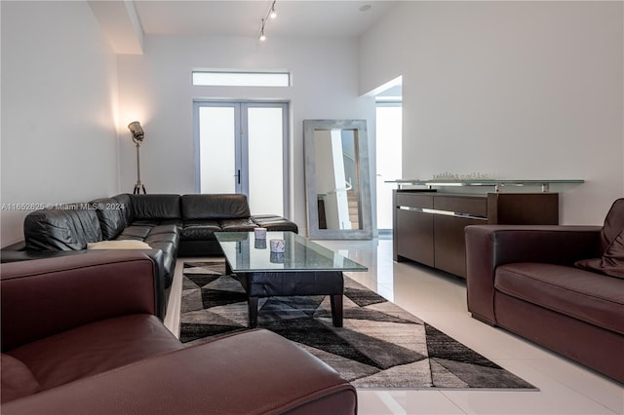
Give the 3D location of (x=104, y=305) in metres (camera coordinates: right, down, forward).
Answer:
(-0.67, 0.31, 1.36)

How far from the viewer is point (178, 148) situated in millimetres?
6594

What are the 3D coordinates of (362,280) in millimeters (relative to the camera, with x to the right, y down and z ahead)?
(448, 648, 3764)

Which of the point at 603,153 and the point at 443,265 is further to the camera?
the point at 443,265

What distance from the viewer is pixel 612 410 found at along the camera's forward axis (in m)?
1.57

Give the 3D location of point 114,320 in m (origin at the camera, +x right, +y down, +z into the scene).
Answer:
(-0.63, 0.36, 1.34)

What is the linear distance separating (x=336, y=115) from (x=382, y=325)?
16.2 ft

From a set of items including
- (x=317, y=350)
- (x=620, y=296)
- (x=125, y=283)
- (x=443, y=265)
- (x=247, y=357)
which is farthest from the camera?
(x=443, y=265)

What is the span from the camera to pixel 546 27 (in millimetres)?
3158

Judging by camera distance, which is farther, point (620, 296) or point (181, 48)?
point (181, 48)

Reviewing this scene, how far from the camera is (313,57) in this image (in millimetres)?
6871

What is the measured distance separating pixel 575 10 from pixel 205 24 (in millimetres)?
4856

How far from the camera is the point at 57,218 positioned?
2455 millimetres

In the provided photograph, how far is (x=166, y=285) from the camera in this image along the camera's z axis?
283 cm

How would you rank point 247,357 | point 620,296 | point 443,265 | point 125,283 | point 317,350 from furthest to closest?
point 443,265 → point 317,350 → point 620,296 → point 125,283 → point 247,357

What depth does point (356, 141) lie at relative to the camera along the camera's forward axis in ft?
22.7

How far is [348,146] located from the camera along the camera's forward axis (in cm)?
695

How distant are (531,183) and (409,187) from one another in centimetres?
241

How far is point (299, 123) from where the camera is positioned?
22.4 ft

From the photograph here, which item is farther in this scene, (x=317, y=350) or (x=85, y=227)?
(x=85, y=227)

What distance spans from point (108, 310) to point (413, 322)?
1.79m

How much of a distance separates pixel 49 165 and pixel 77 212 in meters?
0.66

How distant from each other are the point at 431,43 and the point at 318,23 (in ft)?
7.05
